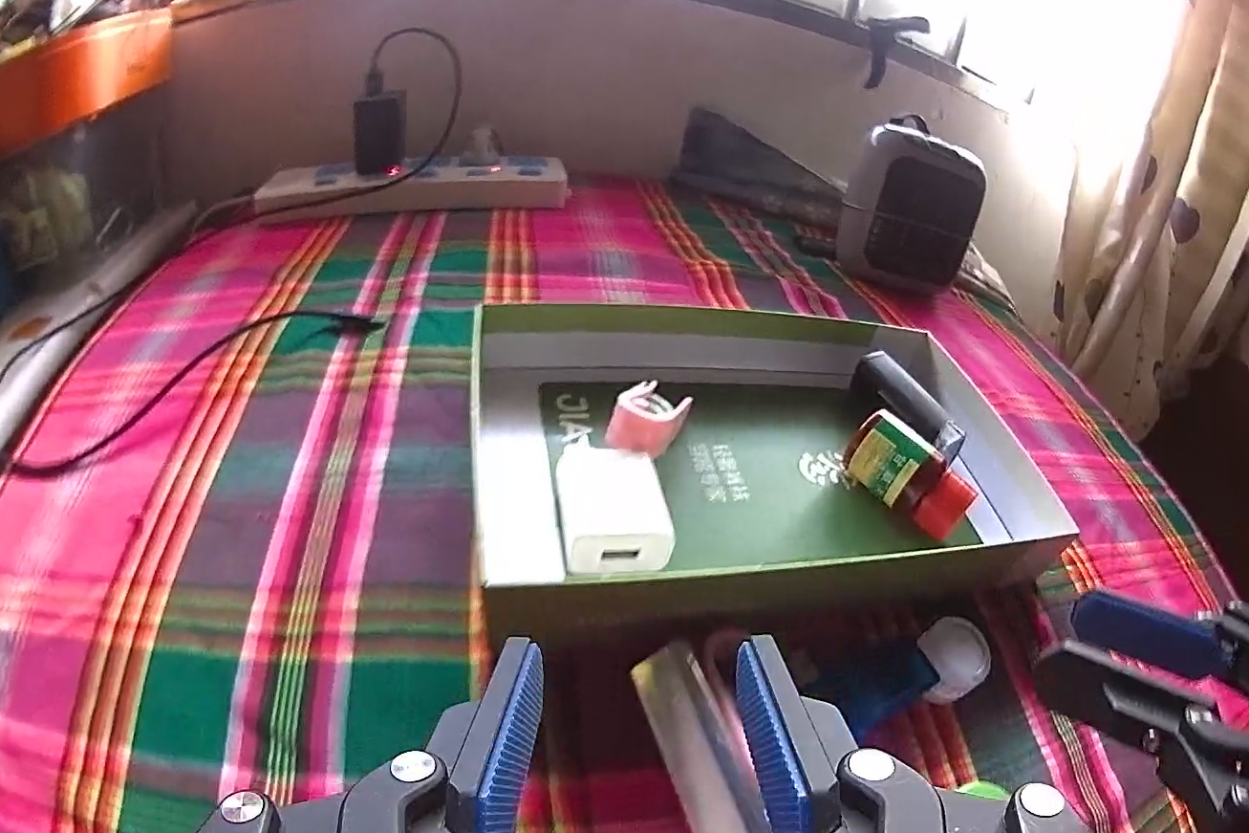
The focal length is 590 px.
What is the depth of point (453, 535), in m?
0.196
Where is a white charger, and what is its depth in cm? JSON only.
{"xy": [613, 515], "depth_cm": 18.4}
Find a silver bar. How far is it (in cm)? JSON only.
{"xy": [703, 769], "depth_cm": 13.8}
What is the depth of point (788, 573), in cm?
16.3
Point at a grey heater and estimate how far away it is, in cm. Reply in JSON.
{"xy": [908, 204], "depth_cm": 37.2}
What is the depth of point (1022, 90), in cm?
46.6
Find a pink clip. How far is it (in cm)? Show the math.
Pixel: (646, 416)
Edges: (614, 405), (676, 434)
Size in pixels = sqrt((676 - 614)^2 + (434 - 405)^2) = 68 px
Physical size: about 2.5 cm
Depth = focal length * physical size / size in pixels = 590 * 2.5 / 68 = 21.7 cm
